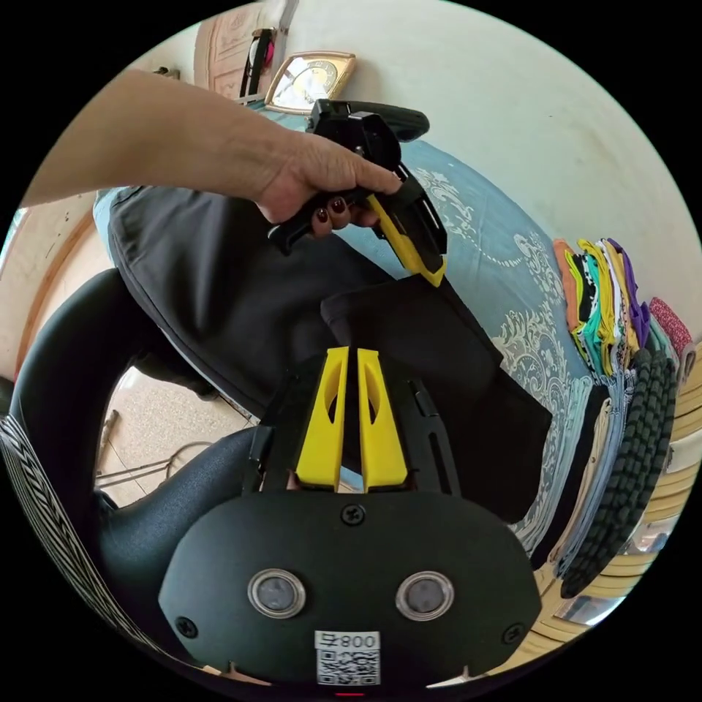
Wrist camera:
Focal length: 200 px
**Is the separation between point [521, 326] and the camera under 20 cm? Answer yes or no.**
No

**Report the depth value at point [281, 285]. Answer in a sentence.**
Looking through the camera, point [281, 285] is about 19.9 cm away.

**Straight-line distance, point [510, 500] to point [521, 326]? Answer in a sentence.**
In the real scene, point [510, 500] and point [521, 326] are separated by 26.3 cm, point to point.

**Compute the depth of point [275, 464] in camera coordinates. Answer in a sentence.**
The z-distance from the camera to point [275, 464] is 6.0 cm.

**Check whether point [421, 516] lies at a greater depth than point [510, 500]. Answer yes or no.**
No

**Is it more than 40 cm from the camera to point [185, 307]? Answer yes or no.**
No

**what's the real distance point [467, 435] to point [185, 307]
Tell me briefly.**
Straight-line distance, point [467, 435] to point [185, 307]: 33.9 cm.

